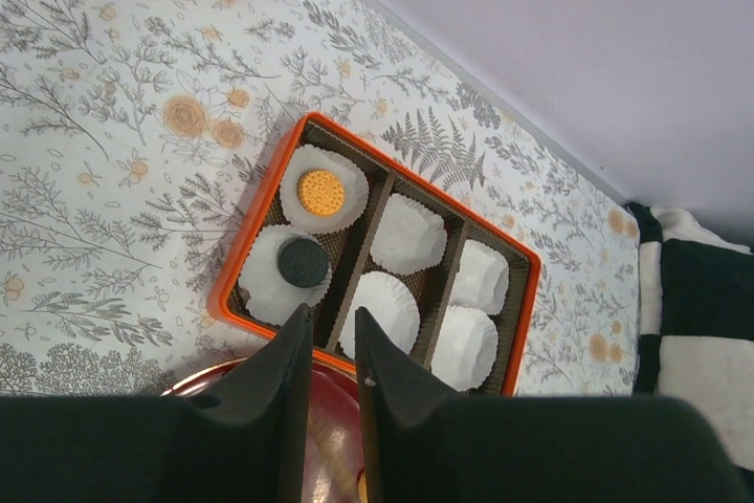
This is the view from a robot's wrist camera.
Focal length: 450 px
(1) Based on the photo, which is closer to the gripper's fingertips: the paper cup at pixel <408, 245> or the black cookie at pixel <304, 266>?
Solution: black cookie
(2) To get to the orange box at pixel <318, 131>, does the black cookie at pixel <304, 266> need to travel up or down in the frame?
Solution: up
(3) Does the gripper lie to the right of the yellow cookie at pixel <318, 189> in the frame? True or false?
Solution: True
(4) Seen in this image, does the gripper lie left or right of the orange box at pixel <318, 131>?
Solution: right
